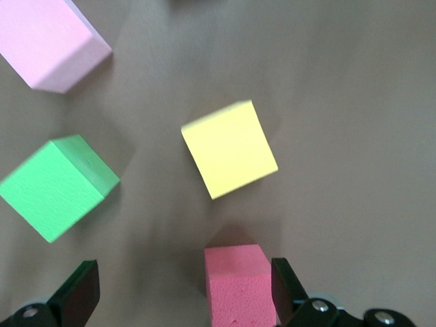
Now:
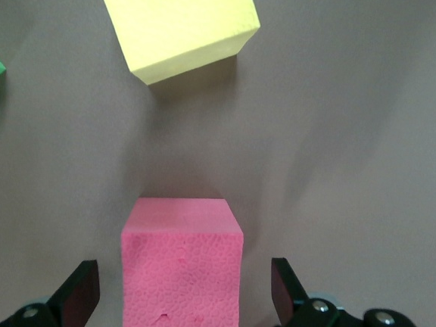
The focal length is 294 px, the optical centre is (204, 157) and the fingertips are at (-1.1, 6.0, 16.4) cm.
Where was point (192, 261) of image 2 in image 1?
[248, 290]
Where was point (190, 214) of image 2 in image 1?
[241, 260]
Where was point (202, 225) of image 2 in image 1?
[251, 268]
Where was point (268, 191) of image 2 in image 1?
[283, 236]
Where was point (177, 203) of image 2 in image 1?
[230, 251]
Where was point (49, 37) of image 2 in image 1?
[146, 160]
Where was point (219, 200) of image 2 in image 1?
[255, 245]
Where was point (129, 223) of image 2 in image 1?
[210, 272]
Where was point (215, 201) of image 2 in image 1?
[252, 247]
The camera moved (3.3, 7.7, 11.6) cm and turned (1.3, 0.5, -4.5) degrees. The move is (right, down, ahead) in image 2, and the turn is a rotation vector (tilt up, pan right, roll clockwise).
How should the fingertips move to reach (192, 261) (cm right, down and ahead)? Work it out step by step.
Match in image 1: (248, 290)
Lens distortion: small
Without the rotation = (248, 290) rotated by (-1.3, -0.5, 4.5) degrees = (235, 301)
Parallax in x = 235 − 192 = 43 px
Pixels from centre = 235 − 204 = 31 px
Depth = (focal length × move right − pixels from centre × move ahead) / parallax = (294 × 3.3 − 31 × 11.6) / 43 = (970.2 − 359.6) / 43 = 610.6 / 43 = 14.2 cm
Right of the camera = (x − centre x) × depth / focal length = (192 − 204) × 14.2 / 294 = -0.6 cm
Down from the camera = (y − centre y) × depth / focal length = (261 − 157) × 14.2 / 294 = 5.0 cm
From the fingertips = (right, down, depth) − fingertips = (-0.6, 5.0, 14.2) − (-1.1, 6.0, 16.4) = (0.5, -1.0, -2.2) cm
Between the fingers? maybe
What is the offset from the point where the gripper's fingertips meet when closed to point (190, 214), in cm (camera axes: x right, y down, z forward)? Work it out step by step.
Match in image 1: (241, 260)
Lens distortion: small
Without the rotation = (241, 260) rotated by (-1.3, -0.5, 4.5) degrees = (230, 270)
Parallax in y = 270 − 214 = 56 px
Pixels from centre = 270 − 157 = 113 px
Depth = (focal length × move down − pixels from centre × move ahead) / parallax = (294 × 7.7 − 113 × 11.6) / 56 = (2263.8 − 1310.8) / 56 = 953 / 56 = 17.0 cm
Right of the camera = (x − centre x) × depth / focal length = (190 − 204) × 17.0 / 294 = -0.8 cm
Down from the camera = (y − centre y) × depth / focal length = (214 − 157) × 17.0 / 294 = 3.3 cm
From the fingertips = (right, down, depth) − fingertips = (-0.8, 3.3, 17.0) − (-1.1, 6.0, 16.4) = (0.3, -2.7, 0.6) cm
Between the fingers? no
